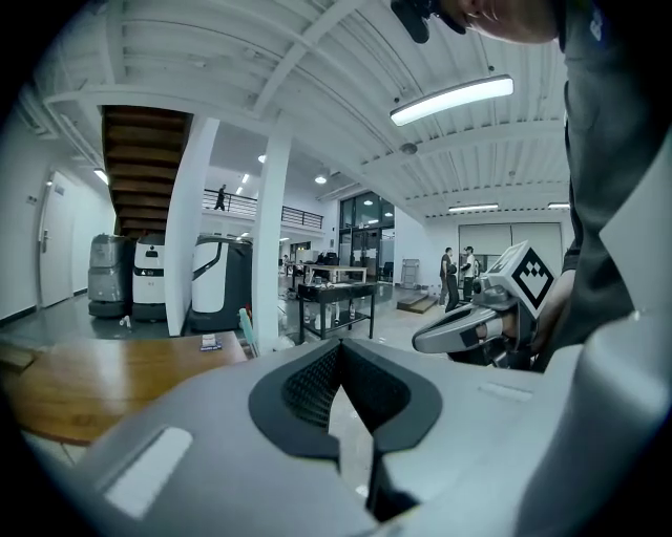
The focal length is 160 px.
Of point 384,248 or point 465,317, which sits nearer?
point 465,317

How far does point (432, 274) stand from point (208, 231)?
8.437 meters

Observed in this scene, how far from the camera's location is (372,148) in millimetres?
2062

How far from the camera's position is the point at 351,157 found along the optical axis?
2.268m

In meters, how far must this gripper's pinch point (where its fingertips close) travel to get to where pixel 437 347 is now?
0.128

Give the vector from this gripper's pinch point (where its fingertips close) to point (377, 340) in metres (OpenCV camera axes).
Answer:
(0.570, 1.095, 2.080)

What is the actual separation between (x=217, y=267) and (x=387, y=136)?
8.730 ft

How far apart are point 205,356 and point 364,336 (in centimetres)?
223.3

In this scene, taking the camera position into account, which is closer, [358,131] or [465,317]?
[465,317]

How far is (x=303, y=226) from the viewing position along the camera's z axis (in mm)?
7165

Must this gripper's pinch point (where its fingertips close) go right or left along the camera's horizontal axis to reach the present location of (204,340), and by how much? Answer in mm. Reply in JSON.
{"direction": "left", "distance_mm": 618}

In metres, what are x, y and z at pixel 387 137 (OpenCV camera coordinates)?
(0.675, -1.729, 1.785)

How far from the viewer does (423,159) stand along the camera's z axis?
2.123m

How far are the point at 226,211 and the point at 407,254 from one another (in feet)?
24.036

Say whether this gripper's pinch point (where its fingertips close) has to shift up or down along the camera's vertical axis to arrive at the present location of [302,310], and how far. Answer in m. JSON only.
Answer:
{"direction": "down", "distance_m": 0.538}

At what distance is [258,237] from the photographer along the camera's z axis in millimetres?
1394

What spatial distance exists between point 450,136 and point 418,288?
15.268ft

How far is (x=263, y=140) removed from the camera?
4189 mm

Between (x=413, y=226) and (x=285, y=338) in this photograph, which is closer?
(x=285, y=338)

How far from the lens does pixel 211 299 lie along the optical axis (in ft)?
4.580

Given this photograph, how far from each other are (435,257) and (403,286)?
1.512 metres

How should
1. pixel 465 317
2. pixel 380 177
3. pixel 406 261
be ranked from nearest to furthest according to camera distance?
pixel 465 317 → pixel 380 177 → pixel 406 261

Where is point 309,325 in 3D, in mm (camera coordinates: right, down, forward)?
(-359, 759, 1839)

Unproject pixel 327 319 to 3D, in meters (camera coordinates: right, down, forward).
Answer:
(-0.133, 0.642, 1.755)

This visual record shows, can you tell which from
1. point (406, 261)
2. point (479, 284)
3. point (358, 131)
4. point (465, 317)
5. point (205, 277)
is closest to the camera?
point (465, 317)

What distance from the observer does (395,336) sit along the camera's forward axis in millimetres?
2324

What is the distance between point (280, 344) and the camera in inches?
55.96
